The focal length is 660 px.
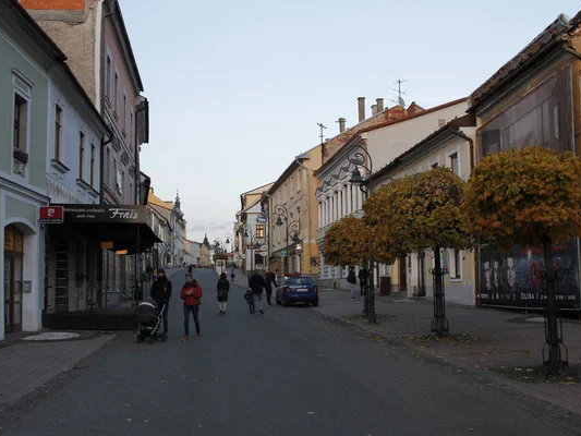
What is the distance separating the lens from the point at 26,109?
1616cm

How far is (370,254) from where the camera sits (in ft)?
68.2

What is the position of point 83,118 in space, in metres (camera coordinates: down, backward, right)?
(-3.42, -22.44, -7.11)

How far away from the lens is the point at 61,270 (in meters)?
21.2

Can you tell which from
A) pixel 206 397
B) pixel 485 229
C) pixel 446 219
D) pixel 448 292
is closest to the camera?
pixel 206 397

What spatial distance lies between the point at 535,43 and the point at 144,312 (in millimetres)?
12871

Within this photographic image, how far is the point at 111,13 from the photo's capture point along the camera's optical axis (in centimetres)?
2726

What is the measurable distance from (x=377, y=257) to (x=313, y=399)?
30.3 feet

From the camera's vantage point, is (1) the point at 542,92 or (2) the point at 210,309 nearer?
(1) the point at 542,92

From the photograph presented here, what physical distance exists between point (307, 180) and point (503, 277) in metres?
34.3

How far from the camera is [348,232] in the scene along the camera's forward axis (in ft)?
80.9

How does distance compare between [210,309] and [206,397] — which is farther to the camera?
[210,309]

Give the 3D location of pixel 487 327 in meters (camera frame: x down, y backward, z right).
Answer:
(2.87, -17.31, 5.16)

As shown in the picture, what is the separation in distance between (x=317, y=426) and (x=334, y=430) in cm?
22

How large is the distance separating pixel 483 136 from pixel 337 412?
1738 centimetres

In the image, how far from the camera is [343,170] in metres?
44.4

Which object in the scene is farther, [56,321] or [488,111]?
[488,111]

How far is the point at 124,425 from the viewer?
274 inches

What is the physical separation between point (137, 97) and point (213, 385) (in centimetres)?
3331

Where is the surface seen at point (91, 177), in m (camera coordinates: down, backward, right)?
(-1.52, -24.34, -7.42)

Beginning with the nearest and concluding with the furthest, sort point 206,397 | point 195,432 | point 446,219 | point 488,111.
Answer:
point 195,432, point 206,397, point 446,219, point 488,111

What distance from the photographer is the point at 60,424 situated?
277 inches

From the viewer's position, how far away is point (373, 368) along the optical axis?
1120 cm
